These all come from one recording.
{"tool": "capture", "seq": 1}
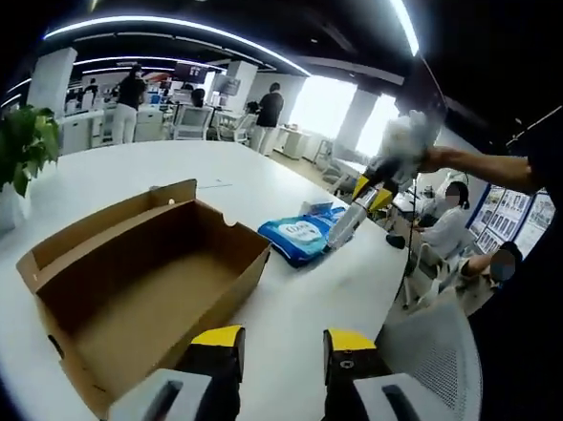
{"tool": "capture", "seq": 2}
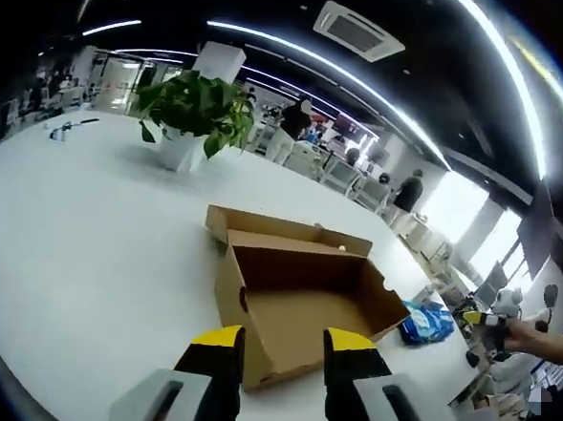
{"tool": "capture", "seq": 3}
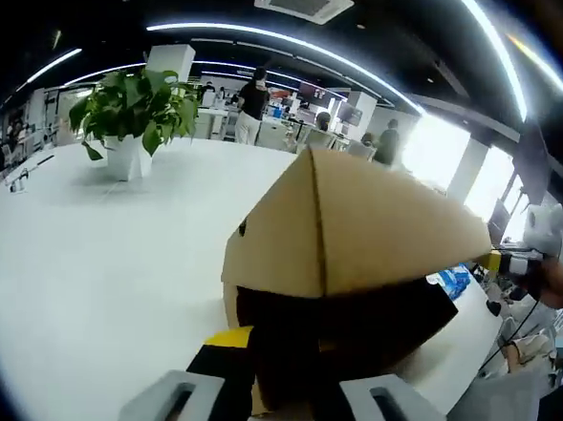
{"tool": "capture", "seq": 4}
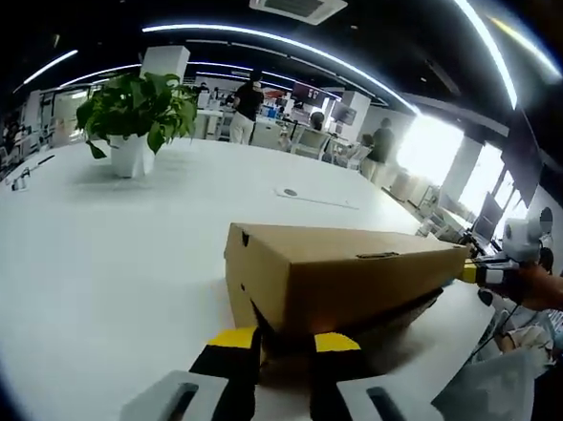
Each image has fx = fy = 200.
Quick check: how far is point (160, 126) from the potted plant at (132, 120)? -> Best guess: 8 centimetres.
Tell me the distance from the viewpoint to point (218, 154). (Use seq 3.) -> Roughly 74 centimetres.
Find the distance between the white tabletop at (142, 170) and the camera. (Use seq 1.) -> It's 54 centimetres away.
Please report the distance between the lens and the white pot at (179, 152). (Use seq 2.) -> 48 centimetres, roughly.
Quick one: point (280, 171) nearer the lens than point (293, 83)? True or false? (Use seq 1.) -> True
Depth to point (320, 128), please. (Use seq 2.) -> It's 580 centimetres away.
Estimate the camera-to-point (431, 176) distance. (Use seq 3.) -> I'd say 365 centimetres.
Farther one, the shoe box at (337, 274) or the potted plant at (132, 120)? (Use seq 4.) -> It's the potted plant.
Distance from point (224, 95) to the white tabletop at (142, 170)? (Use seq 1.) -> About 329 centimetres apart.
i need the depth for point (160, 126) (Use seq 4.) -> Depth: 39 centimetres.
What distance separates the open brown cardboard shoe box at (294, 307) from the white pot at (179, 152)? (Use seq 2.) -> roughly 48 centimetres
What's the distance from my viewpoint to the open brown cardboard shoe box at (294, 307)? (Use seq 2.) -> Close to 30 centimetres.
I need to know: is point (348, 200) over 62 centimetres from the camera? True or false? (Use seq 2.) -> True
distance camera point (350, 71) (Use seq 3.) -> Around 378 centimetres.
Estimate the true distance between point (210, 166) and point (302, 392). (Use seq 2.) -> roughly 68 centimetres
